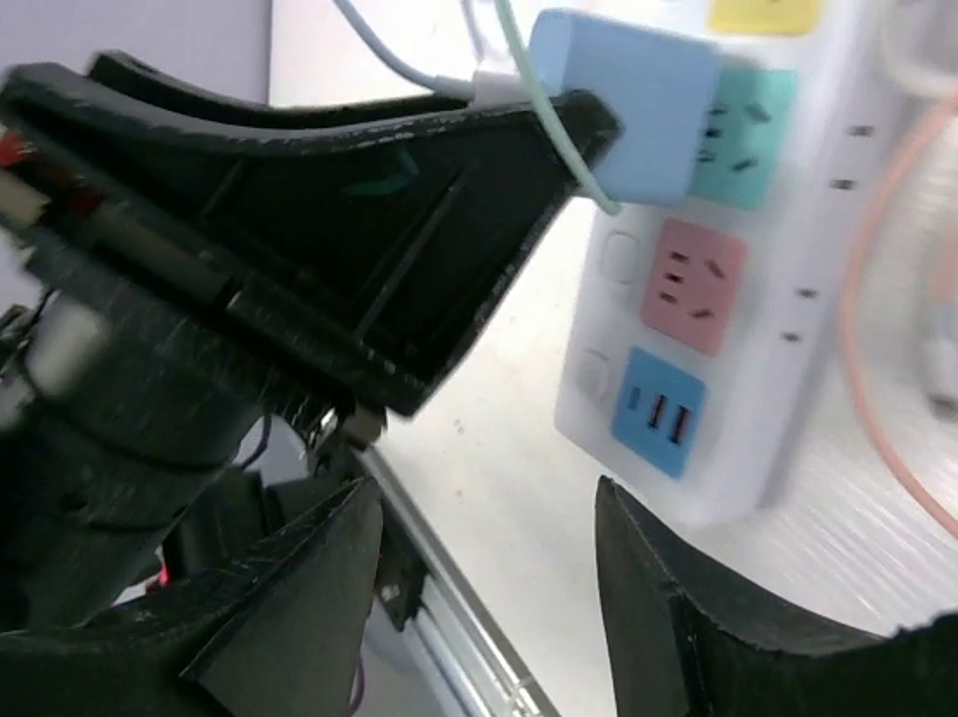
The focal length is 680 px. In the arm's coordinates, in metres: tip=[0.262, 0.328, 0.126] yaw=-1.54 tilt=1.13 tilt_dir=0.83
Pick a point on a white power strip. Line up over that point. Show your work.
White power strip: at (705, 303)
Spot straight below the gripper: (776, 439)
Error right in the image ≈ -0.016 m
Error up in the image ≈ 0.040 m
Image right, in the arm's axes = (cos(yaw), sin(yaw)) = (cos(-1.54), sin(-1.54)) = (0.031, -1.000)
Image up, in the arm's axes = (-sin(yaw), cos(yaw)) = (1.000, 0.031)
Move = error right × image right + error up × image up = -0.016 × (0.031, -1.000) + 0.040 × (1.000, 0.031) = (0.040, 0.017) m
Target = tip + move = (0.262, 0.328) + (0.040, 0.017) = (0.302, 0.345) m
Length of the move = √(0.040² + 0.017²) = 0.043 m
Lined up to begin with (within 0.02 m)? 0.043 ≥ 0.02, so no
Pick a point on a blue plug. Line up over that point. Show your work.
Blue plug: at (655, 77)
Spot straight below the gripper: (776, 439)
Error right in the image ≈ -0.009 m
Error up in the image ≈ 0.095 m
Image right, in the arm's axes = (cos(yaw), sin(yaw)) = (cos(-1.54), sin(-1.54)) = (0.031, -1.000)
Image up, in the arm's axes = (-sin(yaw), cos(yaw)) = (1.000, 0.031)
Move = error right × image right + error up × image up = -0.009 × (0.031, -1.000) + 0.095 × (1.000, 0.031) = (0.095, 0.012) m
Target = tip + move = (0.262, 0.328) + (0.095, 0.012) = (0.357, 0.340) m
Length of the move = √(0.095² + 0.012²) = 0.096 m
Lined up to begin with (within 0.02 m)? 0.096 ≥ 0.02, so no
